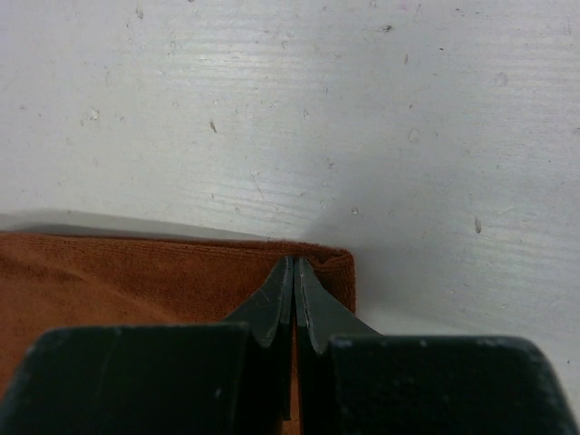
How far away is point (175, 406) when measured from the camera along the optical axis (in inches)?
1.17

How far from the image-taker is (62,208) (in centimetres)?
18.5

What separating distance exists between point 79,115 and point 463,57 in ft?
0.522

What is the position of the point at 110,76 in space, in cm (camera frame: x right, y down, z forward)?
(-7.9, -6.2, 14.8)

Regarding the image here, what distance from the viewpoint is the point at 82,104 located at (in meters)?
0.158

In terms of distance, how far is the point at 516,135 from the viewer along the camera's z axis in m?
0.113

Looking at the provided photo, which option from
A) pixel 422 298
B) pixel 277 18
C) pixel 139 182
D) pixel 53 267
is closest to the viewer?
pixel 277 18

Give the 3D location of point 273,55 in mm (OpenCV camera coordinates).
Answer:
(-9, -59, 126)

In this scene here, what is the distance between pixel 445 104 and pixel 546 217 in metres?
0.051

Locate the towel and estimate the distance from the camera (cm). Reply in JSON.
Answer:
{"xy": [137, 273], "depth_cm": 17.2}

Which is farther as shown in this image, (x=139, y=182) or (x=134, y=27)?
(x=139, y=182)

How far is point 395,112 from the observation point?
0.121 metres

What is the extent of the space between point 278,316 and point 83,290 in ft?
0.483

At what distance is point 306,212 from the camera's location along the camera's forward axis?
0.144 m

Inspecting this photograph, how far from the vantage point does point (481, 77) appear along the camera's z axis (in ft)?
0.360

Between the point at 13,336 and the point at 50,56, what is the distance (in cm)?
16.4

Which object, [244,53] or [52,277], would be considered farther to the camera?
[52,277]

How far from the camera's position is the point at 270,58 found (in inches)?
4.98
